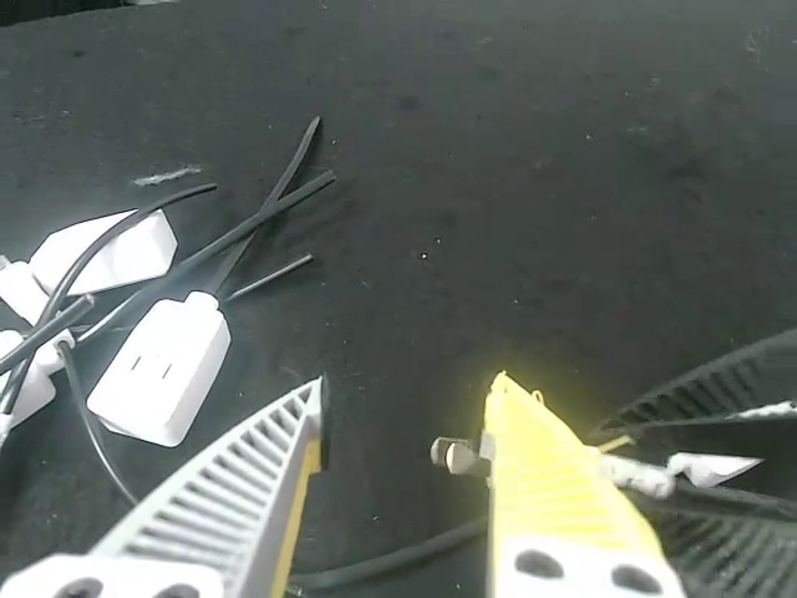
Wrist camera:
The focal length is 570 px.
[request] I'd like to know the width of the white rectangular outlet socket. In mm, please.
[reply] 34
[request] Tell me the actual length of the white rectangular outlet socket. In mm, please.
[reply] 57
